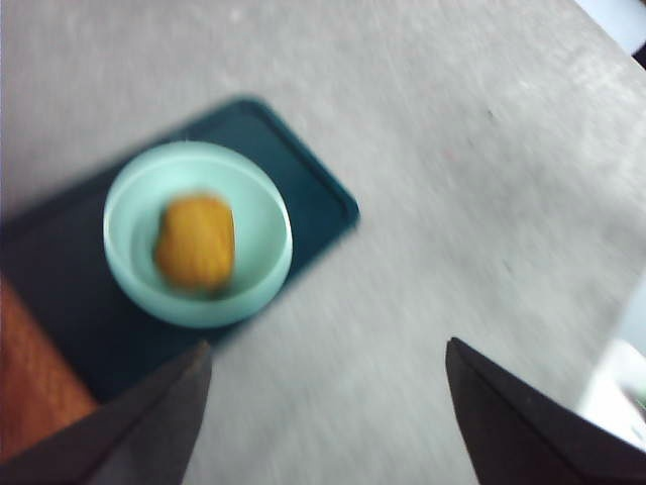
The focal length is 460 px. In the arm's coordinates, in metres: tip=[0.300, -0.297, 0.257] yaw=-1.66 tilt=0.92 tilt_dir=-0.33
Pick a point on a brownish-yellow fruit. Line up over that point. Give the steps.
Brownish-yellow fruit: at (194, 244)
Where the gripper would land: (234, 447)
Gap right in the picture ~ -0.046 m
Gap up in the picture ~ 0.121 m
Picture right, in the arm's axes = (cos(yaw), sin(yaw)) = (cos(-1.66), sin(-1.66)) = (-0.089, -0.996)
Picture up, in the arm's axes = (-sin(yaw), cos(yaw)) = (0.996, -0.089)
Move = gap right * picture right + gap up * picture up = -0.046 * (-0.089, -0.996) + 0.121 * (0.996, -0.089) = (0.125, 0.035) m
Target = tip + move = (0.300, -0.297) + (0.125, 0.035) = (0.425, -0.262) m
Distance to move = sqrt(0.125**2 + 0.035**2) = 0.130 m
Lined up already (within 0.02 m)? 0.130 >= 0.02, so no
